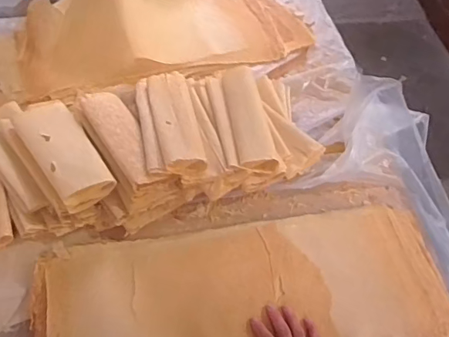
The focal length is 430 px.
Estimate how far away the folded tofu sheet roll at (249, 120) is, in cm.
91.7
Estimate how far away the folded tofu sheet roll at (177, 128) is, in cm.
86.2
